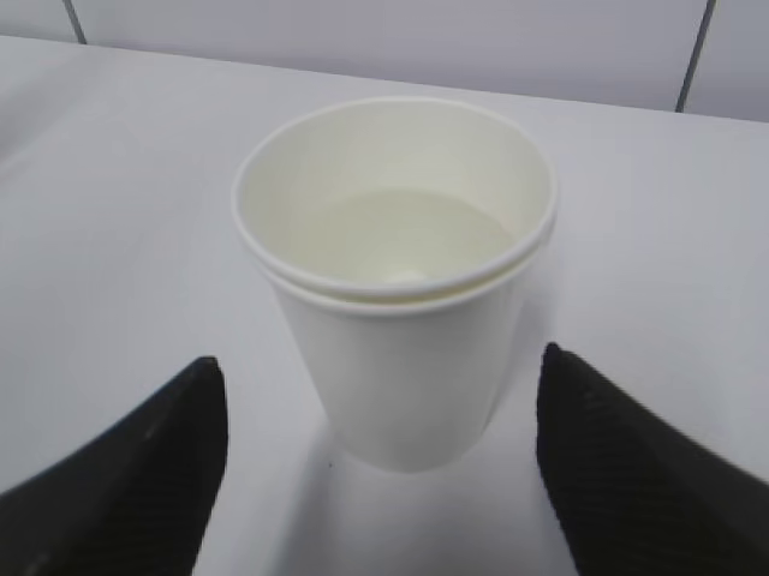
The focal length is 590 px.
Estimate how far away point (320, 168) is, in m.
0.166
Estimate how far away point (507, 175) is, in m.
0.157
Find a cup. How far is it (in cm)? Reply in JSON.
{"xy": [397, 216], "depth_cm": 18.3}
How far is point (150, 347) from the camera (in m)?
0.220
